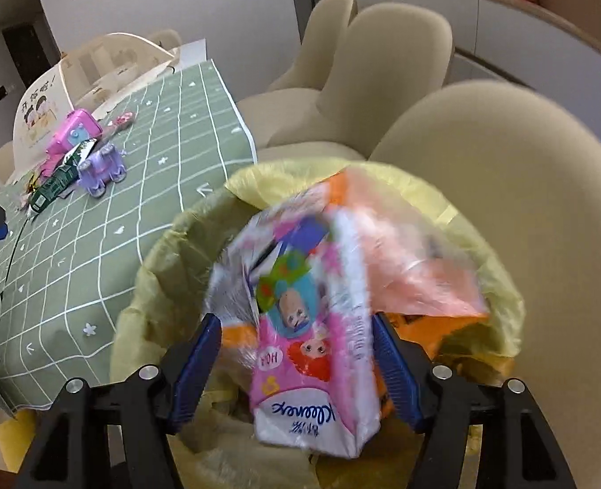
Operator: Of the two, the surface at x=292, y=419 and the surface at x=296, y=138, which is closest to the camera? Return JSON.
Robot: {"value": "surface at x=292, y=419"}
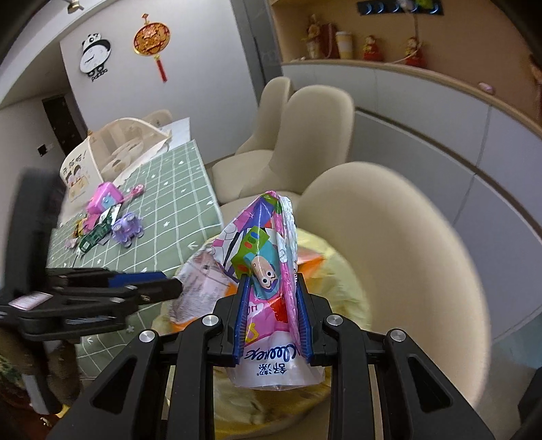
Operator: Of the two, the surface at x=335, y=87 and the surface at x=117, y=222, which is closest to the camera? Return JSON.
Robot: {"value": "surface at x=117, y=222"}
